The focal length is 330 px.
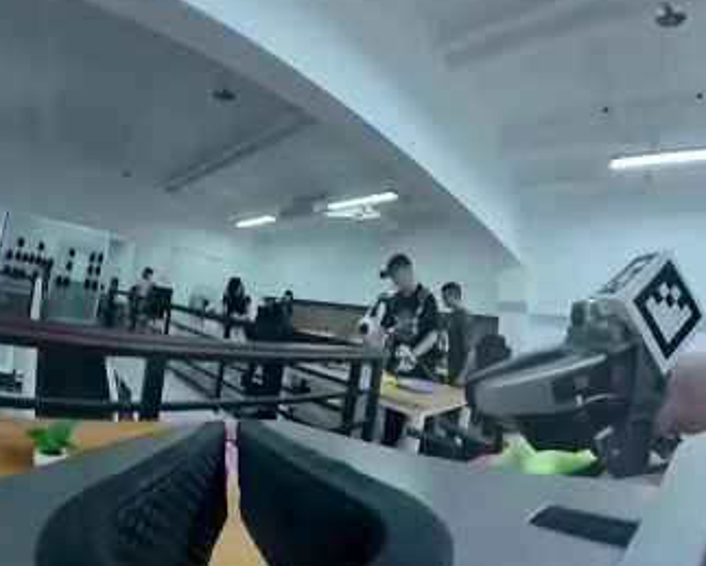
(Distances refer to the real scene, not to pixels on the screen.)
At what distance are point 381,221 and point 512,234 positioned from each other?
2018mm

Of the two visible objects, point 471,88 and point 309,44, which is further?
point 471,88

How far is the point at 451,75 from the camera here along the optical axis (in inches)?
110.44

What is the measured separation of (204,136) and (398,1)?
2.833 m

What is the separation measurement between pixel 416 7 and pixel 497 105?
1.489m

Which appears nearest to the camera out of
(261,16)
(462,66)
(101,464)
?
(101,464)

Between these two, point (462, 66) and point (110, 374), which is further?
point (110, 374)

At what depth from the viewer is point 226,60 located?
1127 millimetres

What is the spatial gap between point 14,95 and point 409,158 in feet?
14.466

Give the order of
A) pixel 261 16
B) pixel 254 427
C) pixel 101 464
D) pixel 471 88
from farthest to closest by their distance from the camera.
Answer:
pixel 471 88 > pixel 261 16 > pixel 254 427 > pixel 101 464

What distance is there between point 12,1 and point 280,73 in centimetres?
266.7

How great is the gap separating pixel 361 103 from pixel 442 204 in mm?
1347

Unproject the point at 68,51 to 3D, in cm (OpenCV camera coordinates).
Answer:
(-248.2, -227.3, 188.5)

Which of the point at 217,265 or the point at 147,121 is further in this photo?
the point at 217,265

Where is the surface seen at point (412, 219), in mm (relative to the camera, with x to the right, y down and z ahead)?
(950, -984, 5411)

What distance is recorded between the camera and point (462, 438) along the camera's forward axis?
1.395m

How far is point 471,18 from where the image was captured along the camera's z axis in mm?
2359

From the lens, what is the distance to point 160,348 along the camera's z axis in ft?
2.857

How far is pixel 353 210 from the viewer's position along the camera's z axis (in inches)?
199.75

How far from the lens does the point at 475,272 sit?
497.6cm

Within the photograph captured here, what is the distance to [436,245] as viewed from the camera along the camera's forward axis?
5.237 meters

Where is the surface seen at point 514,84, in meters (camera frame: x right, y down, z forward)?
(1.697, -1.845, 3.019)

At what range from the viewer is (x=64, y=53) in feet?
6.179
